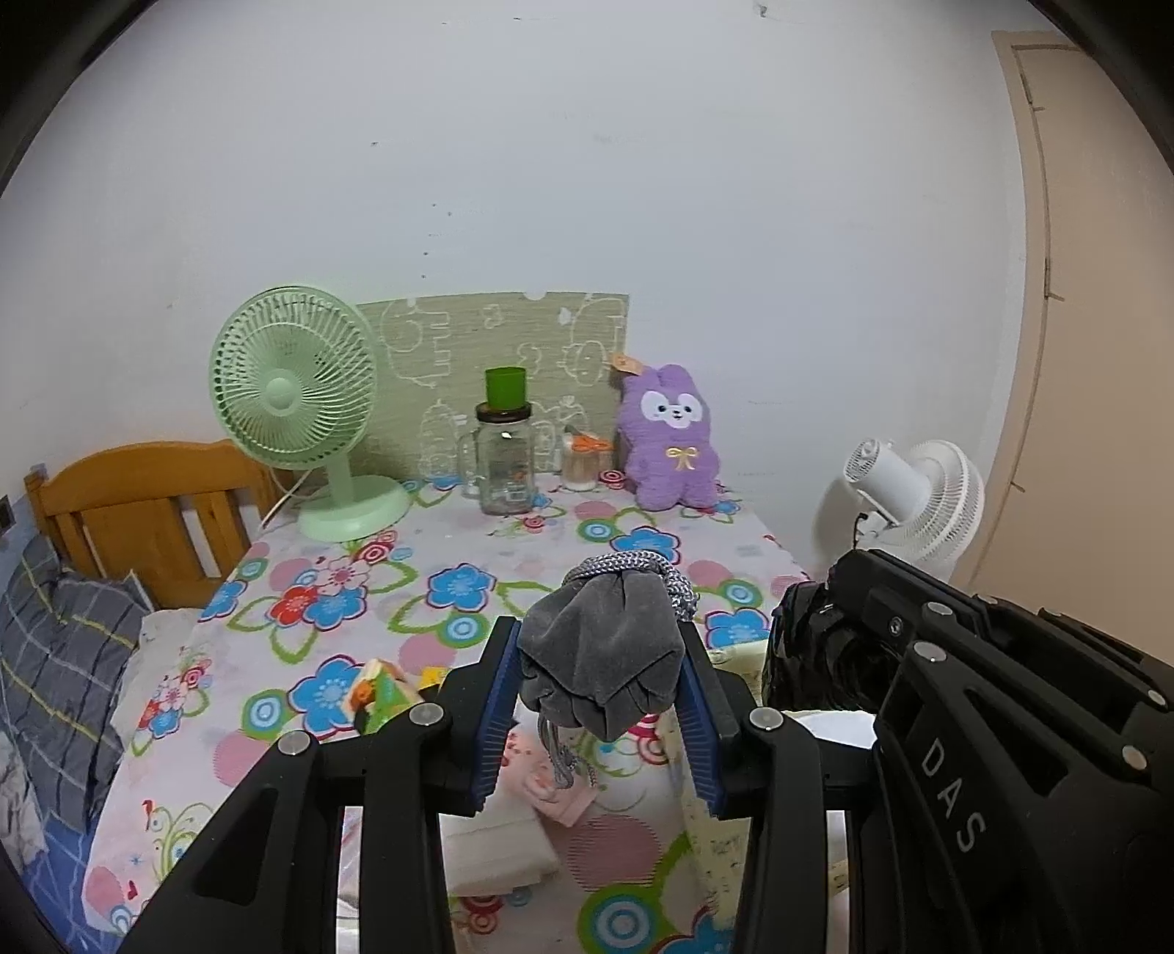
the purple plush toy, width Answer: 4.6 in
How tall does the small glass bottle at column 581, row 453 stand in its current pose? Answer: 3.1 in
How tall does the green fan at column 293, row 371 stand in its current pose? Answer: 11.7 in
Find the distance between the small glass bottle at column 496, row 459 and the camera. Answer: 21.5 in
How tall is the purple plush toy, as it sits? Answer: 6.1 in
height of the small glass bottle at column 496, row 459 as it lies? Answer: 6.9 in
